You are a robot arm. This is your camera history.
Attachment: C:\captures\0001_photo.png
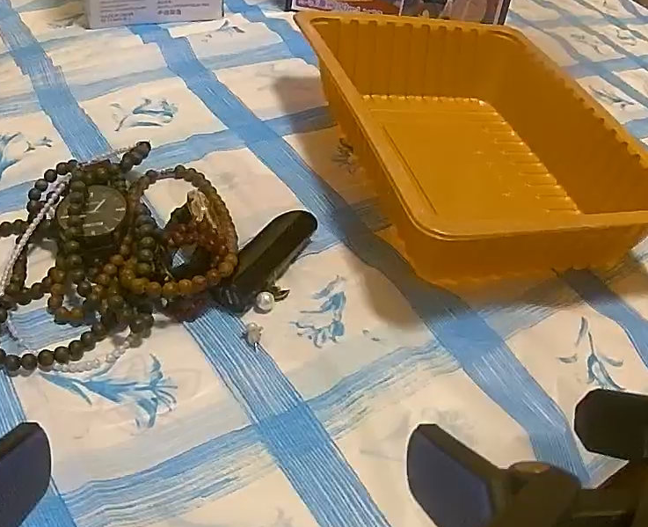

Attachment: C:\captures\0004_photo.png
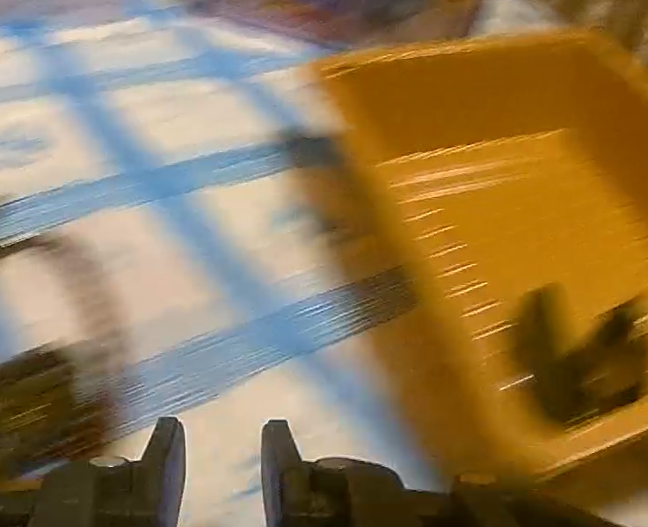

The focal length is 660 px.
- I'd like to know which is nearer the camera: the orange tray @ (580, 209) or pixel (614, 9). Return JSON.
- {"answer": "orange tray @ (580, 209)"}
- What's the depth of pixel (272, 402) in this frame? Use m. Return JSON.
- {"answer_m": 0.242}
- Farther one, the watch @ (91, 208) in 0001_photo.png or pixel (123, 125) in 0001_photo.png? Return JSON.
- {"answer": "pixel (123, 125) in 0001_photo.png"}
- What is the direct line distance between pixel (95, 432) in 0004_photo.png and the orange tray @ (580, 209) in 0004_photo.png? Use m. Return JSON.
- {"answer_m": 0.304}
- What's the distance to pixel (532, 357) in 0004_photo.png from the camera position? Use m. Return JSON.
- {"answer_m": 0.286}
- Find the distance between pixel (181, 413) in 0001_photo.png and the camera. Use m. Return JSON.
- {"answer_m": 0.285}
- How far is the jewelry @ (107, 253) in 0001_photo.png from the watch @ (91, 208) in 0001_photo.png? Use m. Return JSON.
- {"answer_m": 0.030}
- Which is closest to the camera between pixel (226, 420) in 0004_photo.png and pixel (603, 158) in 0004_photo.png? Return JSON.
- {"answer": "pixel (226, 420) in 0004_photo.png"}
